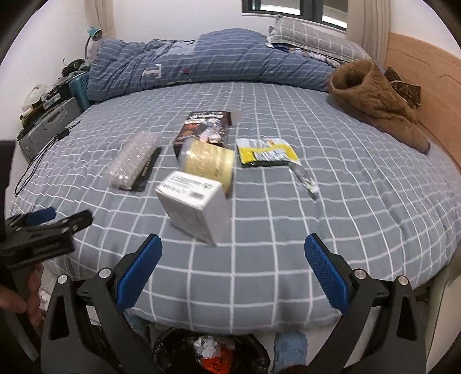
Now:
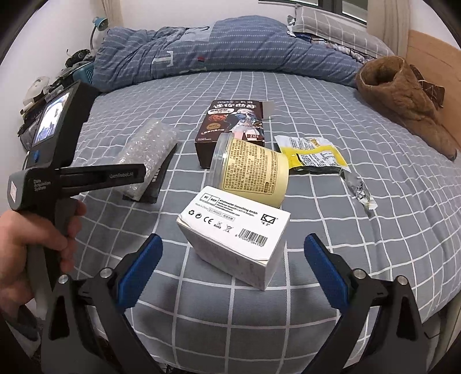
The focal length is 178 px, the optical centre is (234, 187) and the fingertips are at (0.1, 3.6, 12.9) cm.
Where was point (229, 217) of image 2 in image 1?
[185, 186]
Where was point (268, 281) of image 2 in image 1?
[216, 235]
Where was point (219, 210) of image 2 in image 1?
[180, 183]
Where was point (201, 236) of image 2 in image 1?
[167, 197]
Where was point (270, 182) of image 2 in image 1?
[218, 169]
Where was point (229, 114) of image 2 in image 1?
[200, 123]
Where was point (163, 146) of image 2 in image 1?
[151, 150]
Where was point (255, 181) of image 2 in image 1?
[209, 168]
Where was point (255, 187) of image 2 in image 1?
[208, 172]
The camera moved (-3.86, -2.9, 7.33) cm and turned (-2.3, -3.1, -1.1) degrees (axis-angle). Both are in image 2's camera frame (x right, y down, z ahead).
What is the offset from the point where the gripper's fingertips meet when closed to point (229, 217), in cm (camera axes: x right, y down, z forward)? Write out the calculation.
Same point in image 1: (185, 186)
Lens distortion: small
Without the rotation = (185, 186) rotated by (2.3, 3.1, 1.1) degrees = (195, 178)
Parallax in y = 178 - 217 = -39 px
Pixels from centre = 178 - 187 = -9 px
Depth = (focal length · move down - pixels from centre · move ahead) / parallax = (178 · (-2.9) - (-9) · 7.33) / (-39) = (-516.2 - (-65.97)) / (-39) = -450.23 / (-39) = 11.5 cm
Right of the camera = (x - centre x) · depth / focal length = (229 - 234) · 11.5 / 178 = -0.3 cm
Down from the camera = (y - centre y) · depth / focal length = (217 - 187) · 11.5 / 178 = 1.9 cm
From the fingertips = (right, down, depth) - fingertips = (-0.3, 1.9, 11.5) - (0.1, 3.6, 12.9) = (-0.4, -1.7, -1.4) cm
Between the fingers? no
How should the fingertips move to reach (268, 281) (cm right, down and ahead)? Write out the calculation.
Same point in image 1: (216, 235)
Lens distortion: too large to triangulate
Estimated depth ≈ 12.6 cm
Right of the camera ≈ 2.7 cm
Down from the camera ≈ 7.5 cm
From the fingertips = (right, down, depth) - fingertips = (2.7, 7.5, 12.6) - (0.1, 3.6, 12.9) = (2.6, 3.9, -0.3) cm
Between the fingers? no
